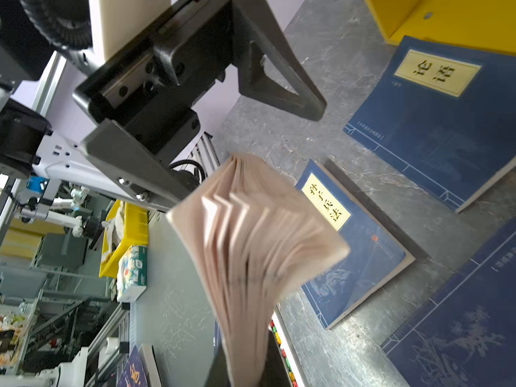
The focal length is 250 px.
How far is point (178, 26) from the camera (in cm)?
13.2
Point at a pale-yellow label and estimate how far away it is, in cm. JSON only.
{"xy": [436, 72], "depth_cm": 28.5}
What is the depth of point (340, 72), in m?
0.426
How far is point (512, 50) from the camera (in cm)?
24.8
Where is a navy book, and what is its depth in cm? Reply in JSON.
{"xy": [453, 116], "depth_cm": 26.2}
